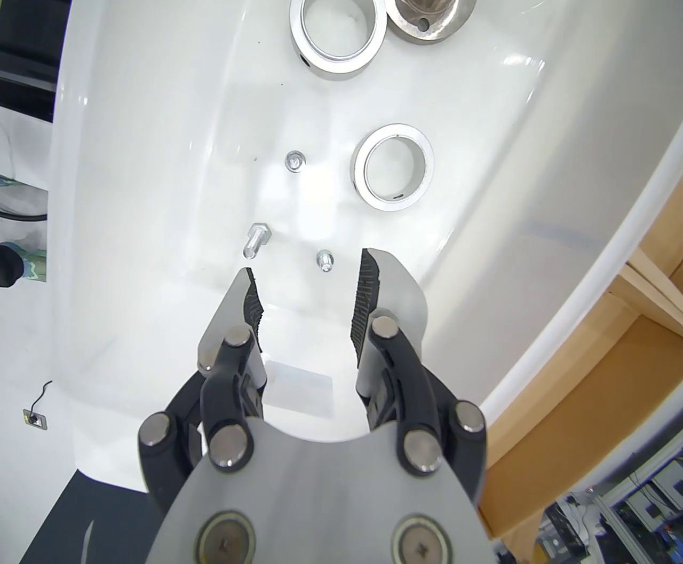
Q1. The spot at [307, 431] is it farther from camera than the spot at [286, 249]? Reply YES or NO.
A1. NO

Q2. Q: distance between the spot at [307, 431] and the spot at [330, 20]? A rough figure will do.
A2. 217 mm

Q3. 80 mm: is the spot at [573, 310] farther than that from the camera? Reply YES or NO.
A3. YES

